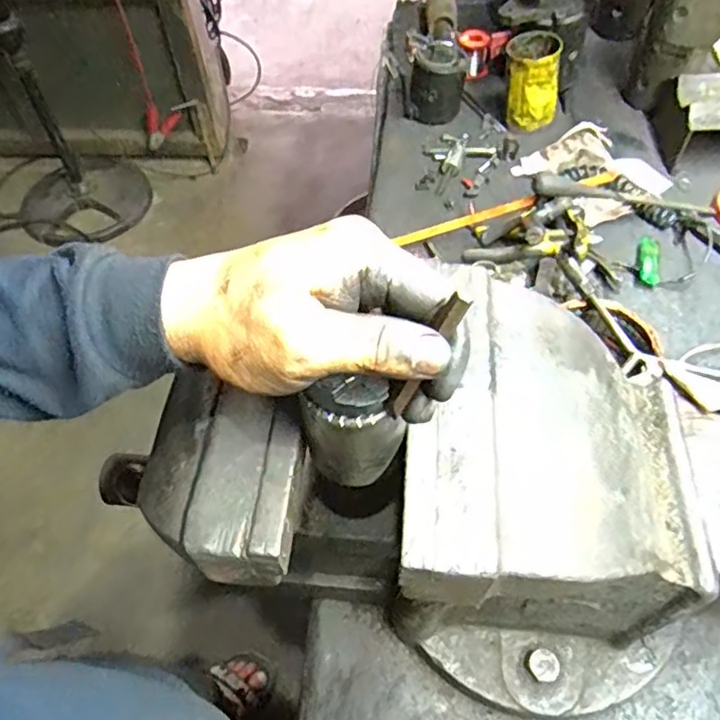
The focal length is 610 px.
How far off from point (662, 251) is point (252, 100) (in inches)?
84.26

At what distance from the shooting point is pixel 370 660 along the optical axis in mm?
506

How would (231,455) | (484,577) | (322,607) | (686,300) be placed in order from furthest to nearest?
(686,300) → (322,607) → (231,455) → (484,577)

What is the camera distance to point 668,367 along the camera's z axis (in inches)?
22.43

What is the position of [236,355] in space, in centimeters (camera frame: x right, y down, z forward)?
(-4.9, -0.2, 24.5)

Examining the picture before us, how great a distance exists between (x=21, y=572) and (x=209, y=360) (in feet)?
4.44

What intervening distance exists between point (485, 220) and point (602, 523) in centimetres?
48.7

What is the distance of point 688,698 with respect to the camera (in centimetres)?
48.2

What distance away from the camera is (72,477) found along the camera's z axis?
56.68 inches

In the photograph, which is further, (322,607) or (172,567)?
(172,567)

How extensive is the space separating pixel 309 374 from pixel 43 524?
139.1cm

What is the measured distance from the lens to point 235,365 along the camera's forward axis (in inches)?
9.74

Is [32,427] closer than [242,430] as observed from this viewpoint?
No

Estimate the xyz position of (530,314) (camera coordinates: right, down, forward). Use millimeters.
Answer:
(108, -29, 389)

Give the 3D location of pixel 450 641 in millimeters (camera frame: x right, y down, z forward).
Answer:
(71, 222, 482)

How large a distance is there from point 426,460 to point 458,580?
0.195ft

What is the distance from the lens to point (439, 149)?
866mm

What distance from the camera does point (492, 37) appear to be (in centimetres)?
96.0

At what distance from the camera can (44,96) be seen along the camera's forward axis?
1762mm

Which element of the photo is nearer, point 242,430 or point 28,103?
point 242,430

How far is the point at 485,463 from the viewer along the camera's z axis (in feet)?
1.05

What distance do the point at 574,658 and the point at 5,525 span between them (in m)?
1.33

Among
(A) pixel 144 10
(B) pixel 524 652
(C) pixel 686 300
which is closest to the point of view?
(B) pixel 524 652
